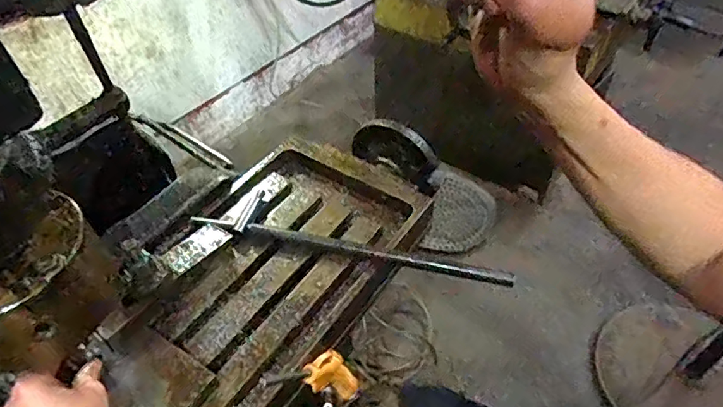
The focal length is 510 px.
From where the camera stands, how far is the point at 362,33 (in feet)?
8.024

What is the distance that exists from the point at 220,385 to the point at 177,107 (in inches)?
61.75

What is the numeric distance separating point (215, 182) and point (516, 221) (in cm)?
133.7

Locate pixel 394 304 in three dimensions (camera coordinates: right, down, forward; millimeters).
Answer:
(100, 306, 1525)

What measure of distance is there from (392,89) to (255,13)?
65.3 cm

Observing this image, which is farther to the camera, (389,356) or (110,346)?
(389,356)

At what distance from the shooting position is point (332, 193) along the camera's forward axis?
0.706m

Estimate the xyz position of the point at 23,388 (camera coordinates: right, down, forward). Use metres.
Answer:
(-0.265, 0.145, 0.396)

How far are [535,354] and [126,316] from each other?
1.228 metres

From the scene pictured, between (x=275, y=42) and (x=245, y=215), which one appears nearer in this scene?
(x=245, y=215)

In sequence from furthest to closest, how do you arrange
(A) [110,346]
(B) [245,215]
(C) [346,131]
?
(C) [346,131], (B) [245,215], (A) [110,346]

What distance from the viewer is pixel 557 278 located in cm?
171.6

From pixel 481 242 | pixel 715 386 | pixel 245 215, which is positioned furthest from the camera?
pixel 481 242

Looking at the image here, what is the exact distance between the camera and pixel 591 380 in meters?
1.384

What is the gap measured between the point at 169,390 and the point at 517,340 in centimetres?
119.7

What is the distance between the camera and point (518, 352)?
144.0cm

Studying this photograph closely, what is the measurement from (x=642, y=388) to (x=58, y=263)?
1.445m

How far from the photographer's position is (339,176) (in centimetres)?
70.0

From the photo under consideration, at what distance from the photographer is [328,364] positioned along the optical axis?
526 millimetres

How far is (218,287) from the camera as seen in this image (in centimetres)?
57.3

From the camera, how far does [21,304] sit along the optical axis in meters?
0.346

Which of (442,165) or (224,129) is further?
(224,129)

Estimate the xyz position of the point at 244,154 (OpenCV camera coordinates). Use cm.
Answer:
(-50.6, -21.1, 217.8)
